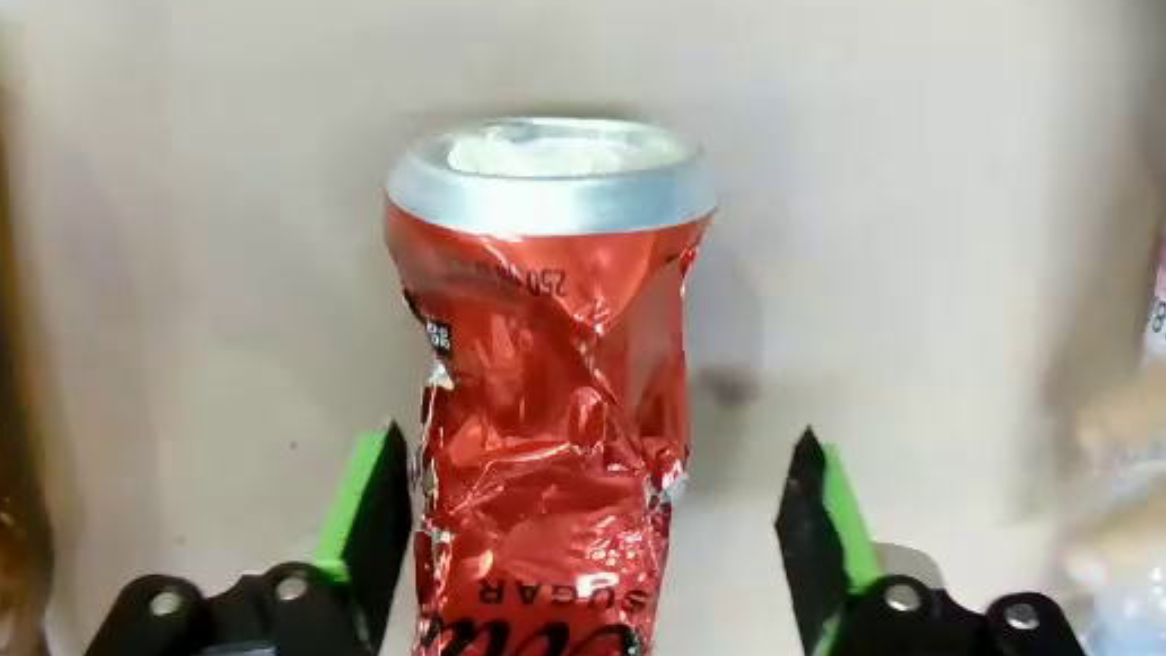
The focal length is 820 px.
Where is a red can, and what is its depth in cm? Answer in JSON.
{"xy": [541, 231], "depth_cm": 10.5}
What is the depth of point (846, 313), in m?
0.16
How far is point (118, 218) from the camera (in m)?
0.15
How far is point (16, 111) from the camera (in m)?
0.14
